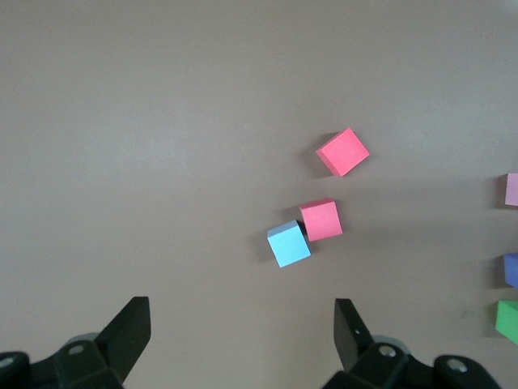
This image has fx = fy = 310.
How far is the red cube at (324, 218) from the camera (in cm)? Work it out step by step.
Physical size: about 6.1 cm
Edge pixels: (304, 224), (338, 215)
Size in pixels = sqrt((338 - 304)^2 + (224 - 215)^2) = 35 px
Distance from the camera = focal length * physical size / size in pixels = 310 * 6.1 / 35 = 54.0 cm
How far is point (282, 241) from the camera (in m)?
0.557
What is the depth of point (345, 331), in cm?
13.1
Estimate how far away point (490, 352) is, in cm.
63.6
